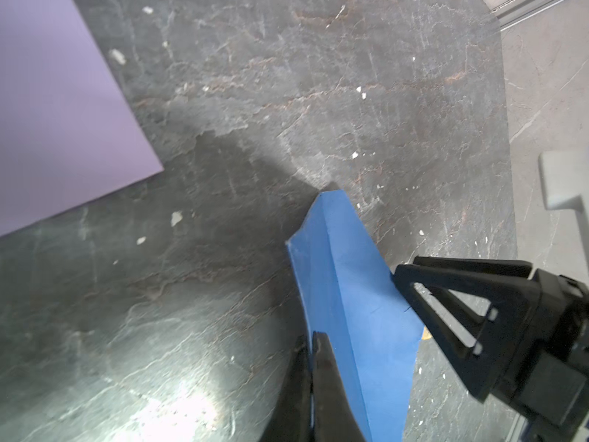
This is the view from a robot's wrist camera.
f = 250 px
1. Less than 50 millimeters from the camera: is that where the spot at [108, 256] is?
No.
2. Is the gap between the camera and the purple sheet at pixel [35, 115] smaller than 200 millimeters?
Yes.
3. Find the distance between the spot at [293, 117] and the camera. Measure in mm.
162 millimeters.
4. If I'm looking through this camera, how far away is the spot at [349, 161], in mm?
192 millimeters.
5. How far is the spot at [267, 27] from where the picture was taken, in mm?
151 millimeters.
